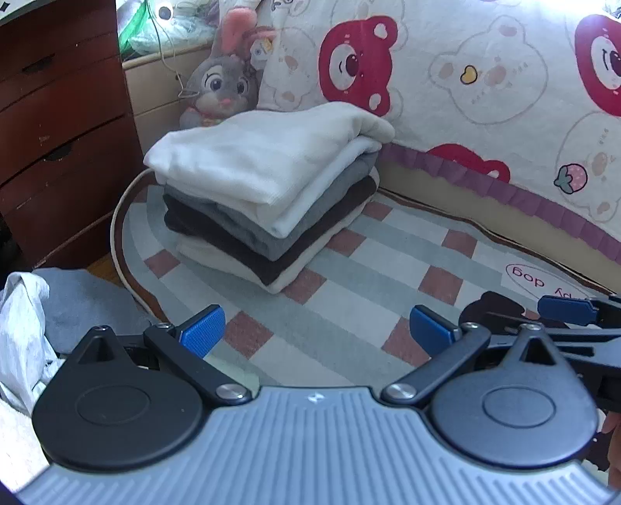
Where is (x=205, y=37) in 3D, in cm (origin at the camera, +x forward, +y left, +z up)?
(69.9, 34.5, 64.5)

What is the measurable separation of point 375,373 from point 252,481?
352mm

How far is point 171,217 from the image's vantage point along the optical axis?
18.29 inches

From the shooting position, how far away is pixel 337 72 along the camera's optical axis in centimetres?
60.0

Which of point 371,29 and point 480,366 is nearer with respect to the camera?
point 480,366

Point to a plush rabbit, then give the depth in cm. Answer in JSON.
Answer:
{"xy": [225, 82], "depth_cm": 66.2}

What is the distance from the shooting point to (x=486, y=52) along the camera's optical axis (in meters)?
0.39

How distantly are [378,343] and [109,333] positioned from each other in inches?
14.39

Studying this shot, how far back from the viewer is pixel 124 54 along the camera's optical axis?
21.50 inches

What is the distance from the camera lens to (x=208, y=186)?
34.2 cm

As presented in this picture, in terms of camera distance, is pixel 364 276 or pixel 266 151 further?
pixel 364 276

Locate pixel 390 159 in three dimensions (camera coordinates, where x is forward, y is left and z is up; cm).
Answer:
(62.8, -17.4, 18.6)

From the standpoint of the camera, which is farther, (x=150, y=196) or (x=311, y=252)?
(x=150, y=196)

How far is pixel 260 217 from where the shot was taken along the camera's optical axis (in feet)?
1.07

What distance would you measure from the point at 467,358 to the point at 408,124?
588mm

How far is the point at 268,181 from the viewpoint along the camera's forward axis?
316 millimetres

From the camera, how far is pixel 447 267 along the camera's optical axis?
0.49 metres

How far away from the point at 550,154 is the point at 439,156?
9.85 inches
